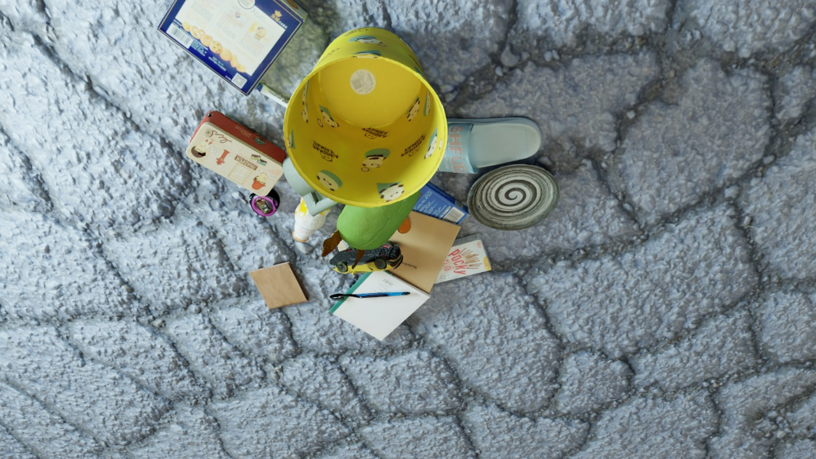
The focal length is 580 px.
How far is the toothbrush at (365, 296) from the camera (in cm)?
128.7
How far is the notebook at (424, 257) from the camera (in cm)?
122.3
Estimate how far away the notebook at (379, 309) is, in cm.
132.0
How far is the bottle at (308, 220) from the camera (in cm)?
118.2
